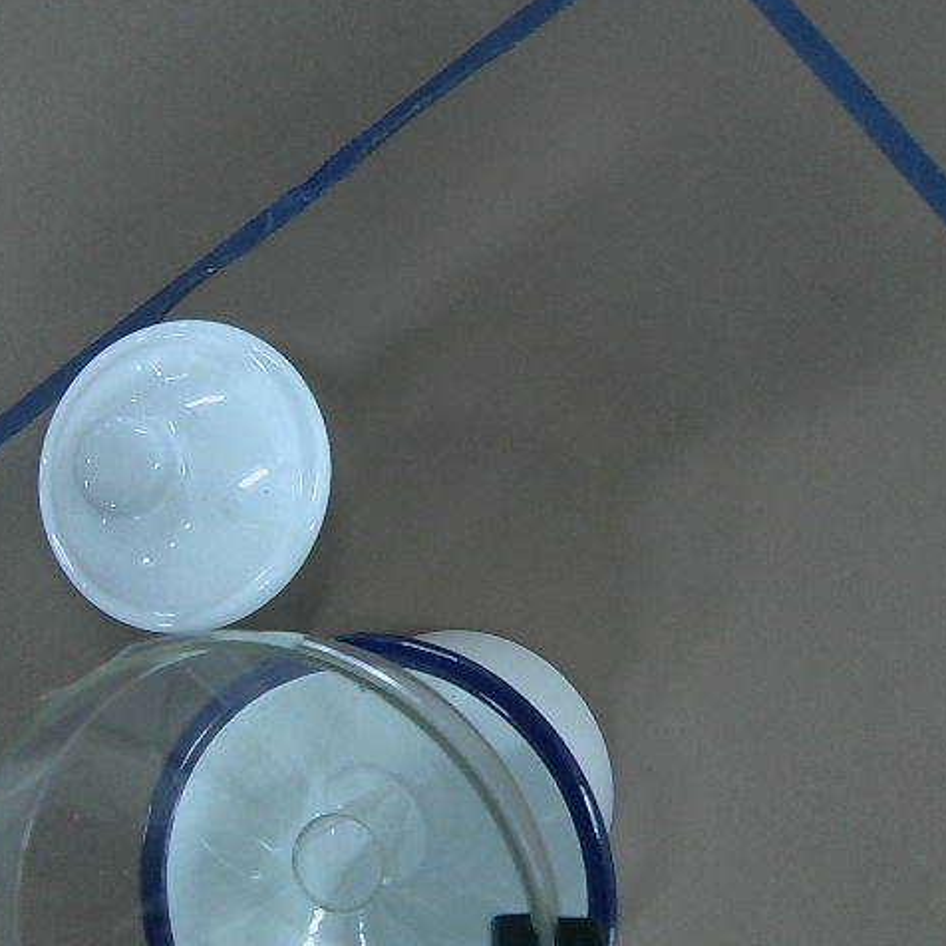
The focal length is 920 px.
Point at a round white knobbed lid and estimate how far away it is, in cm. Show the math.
Location: (187, 454)
Edges: (40, 475), (328, 475)
Apparent size = 328 - 40 = 288 px
Actual size ≈ 10.1 cm
Depth = focal length · actual size / apparent size = 920 · 10.1 / 288 = 32.3 cm
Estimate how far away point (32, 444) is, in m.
0.34
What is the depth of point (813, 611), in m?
0.28
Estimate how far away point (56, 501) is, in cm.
31.3
